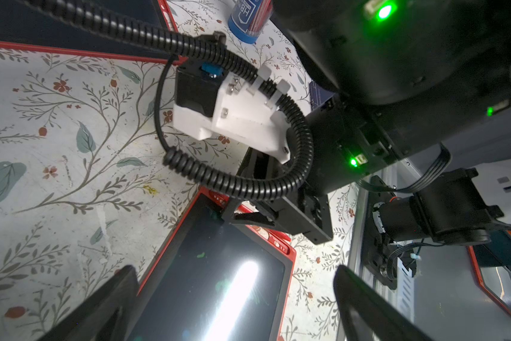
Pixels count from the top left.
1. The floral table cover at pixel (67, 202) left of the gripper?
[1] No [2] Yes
2
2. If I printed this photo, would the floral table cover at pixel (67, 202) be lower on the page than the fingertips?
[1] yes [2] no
2
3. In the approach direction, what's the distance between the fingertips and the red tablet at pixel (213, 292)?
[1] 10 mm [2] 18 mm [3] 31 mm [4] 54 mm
4
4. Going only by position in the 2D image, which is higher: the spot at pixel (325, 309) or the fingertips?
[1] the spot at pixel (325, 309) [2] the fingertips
2
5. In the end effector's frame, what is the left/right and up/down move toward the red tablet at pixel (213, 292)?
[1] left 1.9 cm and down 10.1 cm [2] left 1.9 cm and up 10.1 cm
1
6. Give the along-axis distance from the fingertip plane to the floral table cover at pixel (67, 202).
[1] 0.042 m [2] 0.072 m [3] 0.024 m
2
